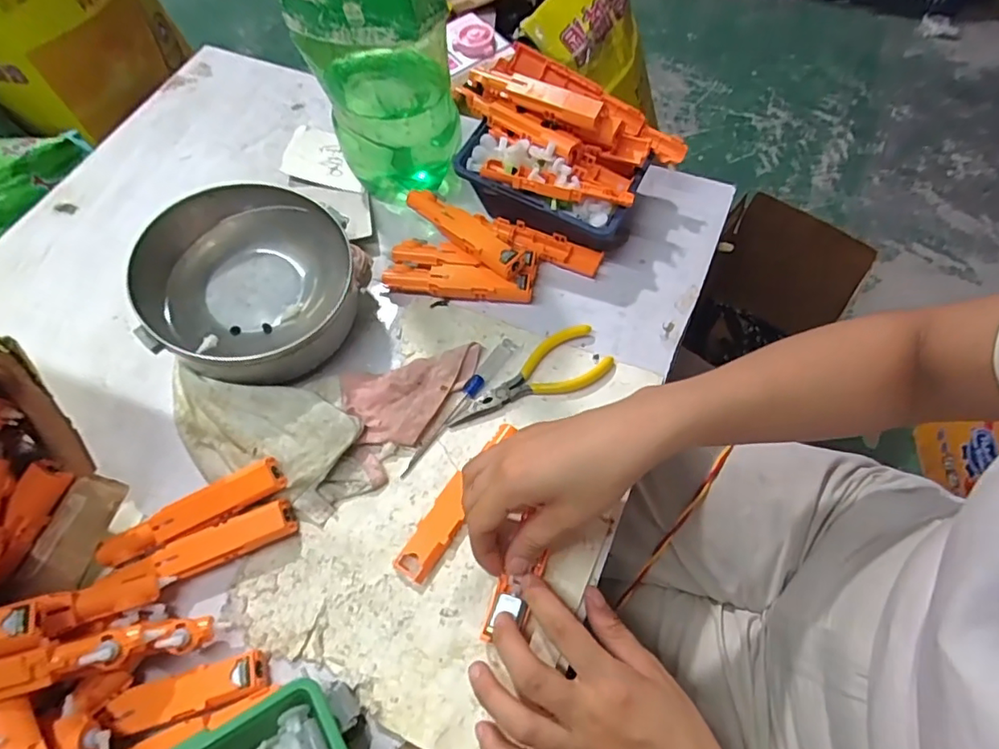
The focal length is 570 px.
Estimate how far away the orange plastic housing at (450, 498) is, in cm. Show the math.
Edges: (504, 424), (406, 580)
True size parallel to the image plane ~ 12.3 cm
Size in the image = sqrt((504 - 406)**2 + (580 - 424)**2) = 184 px
Distance from the camera = focal length * true size / size in the image = 570 * 12.3 / 184 = 38.1 cm
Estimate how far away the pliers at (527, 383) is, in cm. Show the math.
Edges: (456, 415), (589, 334)
True size parallel to the image plane ~ 11.7 cm
Size in the image = sqrt((589 - 456)**2 + (415 - 334)**2) = 156 px
Distance from the camera = focal length * true size / size in the image = 570 * 11.7 / 156 = 42.8 cm
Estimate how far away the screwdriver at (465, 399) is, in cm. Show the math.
Edges: (511, 340), (400, 475)
True size parallel to the image plane ~ 13.1 cm
Size in the image = sqrt((511 - 400)**2 + (475 - 340)**2) = 175 px
Distance from the camera = focal length * true size / size in the image = 570 * 13.1 / 175 = 42.7 cm
